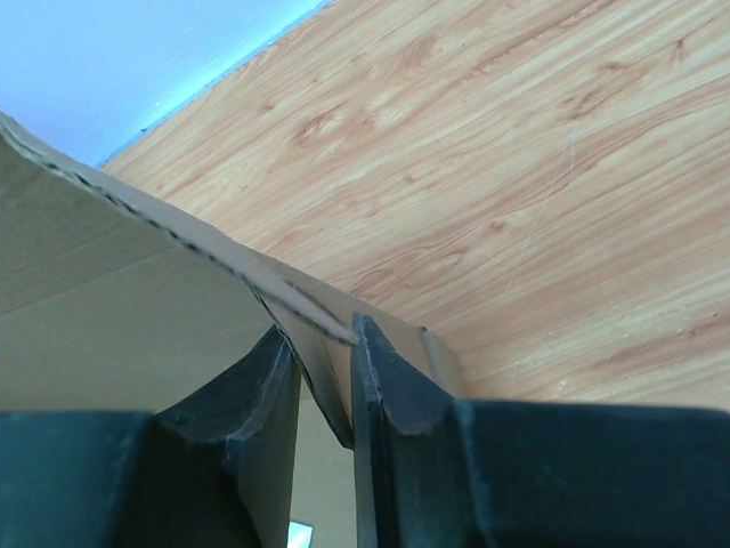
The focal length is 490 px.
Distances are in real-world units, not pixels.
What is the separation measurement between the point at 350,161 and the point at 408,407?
0.365m

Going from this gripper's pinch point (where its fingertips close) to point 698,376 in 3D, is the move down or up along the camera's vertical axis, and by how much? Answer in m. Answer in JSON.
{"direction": "down", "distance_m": 0.037}

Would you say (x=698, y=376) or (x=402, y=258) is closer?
(x=698, y=376)

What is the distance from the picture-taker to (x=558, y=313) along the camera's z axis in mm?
311

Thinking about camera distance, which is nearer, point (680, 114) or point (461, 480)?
point (461, 480)

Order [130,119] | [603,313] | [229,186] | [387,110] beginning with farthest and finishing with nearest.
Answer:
[130,119], [229,186], [387,110], [603,313]

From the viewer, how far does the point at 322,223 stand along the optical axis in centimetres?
41.3

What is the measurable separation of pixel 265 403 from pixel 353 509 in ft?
0.863

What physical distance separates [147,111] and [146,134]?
35mm

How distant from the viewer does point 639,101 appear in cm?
34.1

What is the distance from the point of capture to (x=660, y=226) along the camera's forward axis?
306mm

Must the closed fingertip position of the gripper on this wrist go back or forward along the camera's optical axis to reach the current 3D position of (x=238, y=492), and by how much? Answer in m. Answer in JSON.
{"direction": "back", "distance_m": 0.094}

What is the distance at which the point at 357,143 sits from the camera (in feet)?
1.409

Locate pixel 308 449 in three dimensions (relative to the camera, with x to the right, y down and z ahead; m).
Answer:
(-0.040, 0.121, 0.337)

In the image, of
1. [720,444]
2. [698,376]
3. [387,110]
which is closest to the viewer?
[720,444]

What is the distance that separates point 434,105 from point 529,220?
0.446 ft

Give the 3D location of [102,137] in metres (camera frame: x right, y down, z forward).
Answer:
(-0.335, -0.174, 0.594)

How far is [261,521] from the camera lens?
0.233 ft

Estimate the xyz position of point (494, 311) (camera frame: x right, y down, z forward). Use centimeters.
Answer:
(8.4, 2.4, 32.7)

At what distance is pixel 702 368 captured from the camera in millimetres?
272

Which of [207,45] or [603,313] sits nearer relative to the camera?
[603,313]

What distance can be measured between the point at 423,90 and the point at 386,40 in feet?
0.269

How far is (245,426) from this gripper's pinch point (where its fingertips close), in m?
0.080

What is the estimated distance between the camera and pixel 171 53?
538mm

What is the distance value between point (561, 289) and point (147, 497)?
31.2 centimetres

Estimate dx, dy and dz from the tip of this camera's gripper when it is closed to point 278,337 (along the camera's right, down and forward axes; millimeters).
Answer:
(-3, -1, -27)

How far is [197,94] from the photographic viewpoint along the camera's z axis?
561 mm
